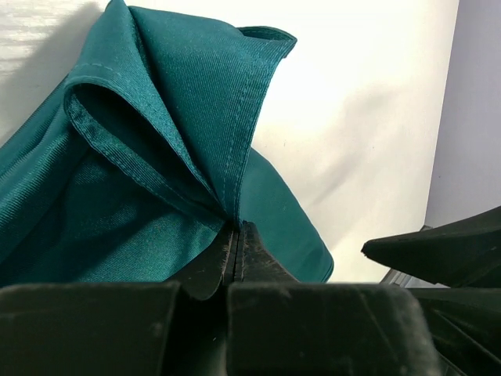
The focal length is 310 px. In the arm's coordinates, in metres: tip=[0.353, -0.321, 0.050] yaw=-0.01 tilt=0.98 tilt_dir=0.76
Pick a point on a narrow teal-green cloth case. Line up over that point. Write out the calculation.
Narrow teal-green cloth case: pixel (162, 113)
Going straight down, the gripper lands at: (193, 208)
Offset right in the picture ≈ -0.039 m
Offset up in the picture ≈ 0.055 m
Picture right, in the arm's axes = (cos(yaw), sin(yaw)) = (cos(-0.01), sin(-0.01)) = (1.000, -0.010)
Picture up, in the arm's axes = (-sin(yaw), cos(yaw)) = (0.010, 1.000)
Move = offset right * picture right + offset up * picture up = -0.039 * (1.000, -0.010) + 0.055 * (0.010, 1.000) = (-0.038, 0.055) m
Goal = tip + move = (0.353, -0.321) + (-0.038, 0.055) = (0.315, -0.266) m
Distance to move = sqrt((-0.038)^2 + 0.055^2) = 0.067 m
Lined up to begin with (within 0.02 m)? 0.067 >= 0.02, so no
